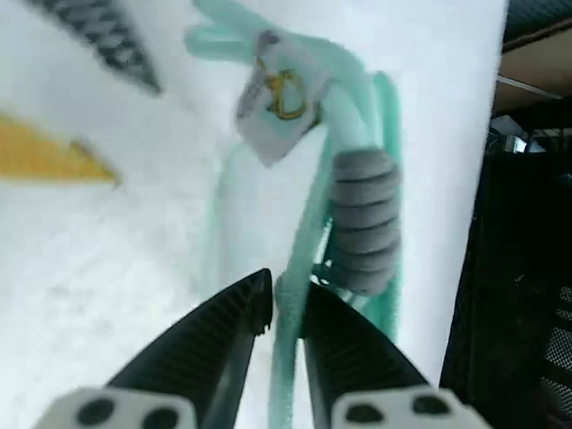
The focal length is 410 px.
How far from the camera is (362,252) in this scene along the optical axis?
0.356 ft

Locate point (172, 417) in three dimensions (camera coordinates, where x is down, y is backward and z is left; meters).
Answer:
(0.036, -0.073, 0.020)

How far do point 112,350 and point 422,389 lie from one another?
28.1cm

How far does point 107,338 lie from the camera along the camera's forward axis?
29.9cm

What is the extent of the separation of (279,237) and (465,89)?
297 mm

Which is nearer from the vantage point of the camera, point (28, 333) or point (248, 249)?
point (28, 333)

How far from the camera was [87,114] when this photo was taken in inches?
10.48

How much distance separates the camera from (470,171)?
0.508 m

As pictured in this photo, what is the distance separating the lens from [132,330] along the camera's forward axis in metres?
0.307

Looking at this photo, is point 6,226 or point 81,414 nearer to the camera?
point 81,414

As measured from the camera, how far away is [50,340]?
0.913ft

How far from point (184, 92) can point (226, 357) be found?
245 mm

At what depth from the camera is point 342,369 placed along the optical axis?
0.089 meters

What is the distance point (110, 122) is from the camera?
0.274m

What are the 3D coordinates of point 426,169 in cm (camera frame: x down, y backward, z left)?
(-5.1, -46.1, -16.0)

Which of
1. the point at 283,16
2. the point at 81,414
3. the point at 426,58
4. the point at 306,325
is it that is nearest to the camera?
the point at 81,414

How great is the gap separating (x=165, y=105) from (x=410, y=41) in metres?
0.265
